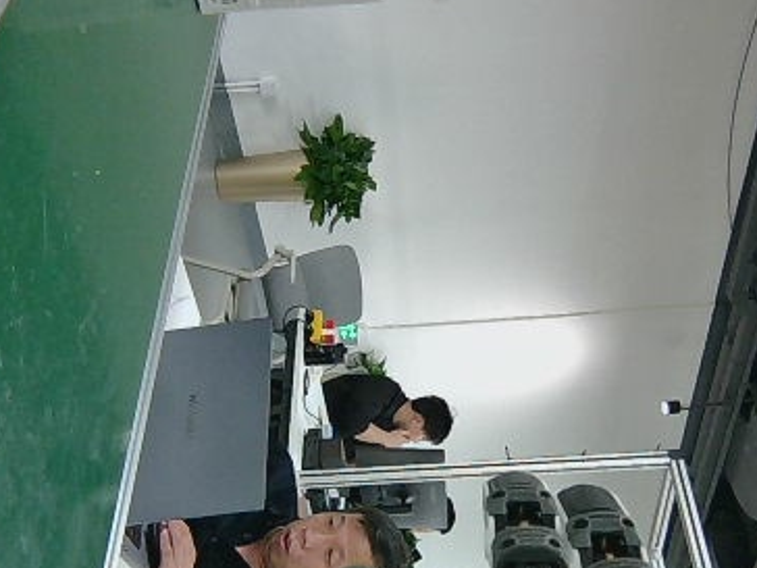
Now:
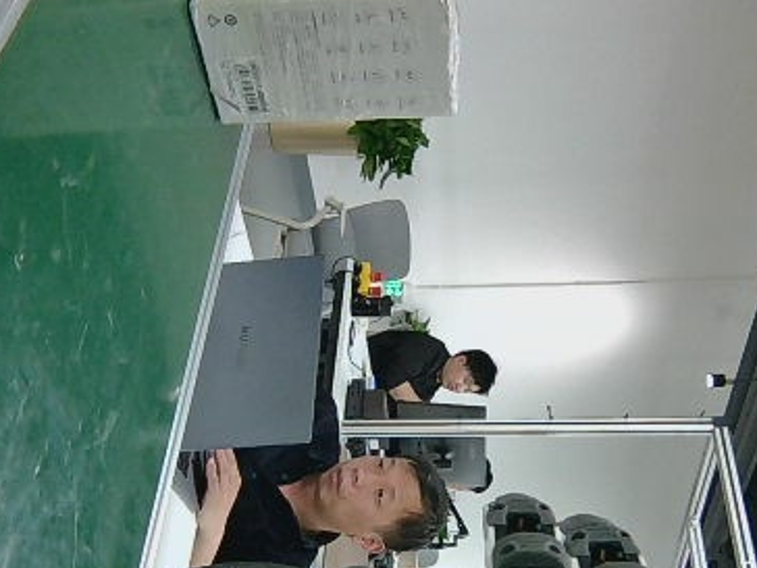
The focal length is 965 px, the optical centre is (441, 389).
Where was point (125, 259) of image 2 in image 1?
[54, 368]
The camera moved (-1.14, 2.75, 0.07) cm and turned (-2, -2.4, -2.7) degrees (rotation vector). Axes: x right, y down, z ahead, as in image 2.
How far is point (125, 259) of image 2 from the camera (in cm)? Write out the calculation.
Match in image 1: (54, 368)
Lens distortion: small
With the camera's turn undone = (54, 368) rotated by (2, 2.4, 2.7) degrees = (102, 318)
Disparity in y = 318 - 259 = 59 px
Pixels from centre = 318 - 389 = -71 px
Depth = (focal length * move down - pixels from centre * move ahead) / disparity = (965 * 2.75 - (-71) * 0.07) / 59 = (2653.75 - (-4.97)) / 59 = 2658.72 / 59 = 45.1 cm
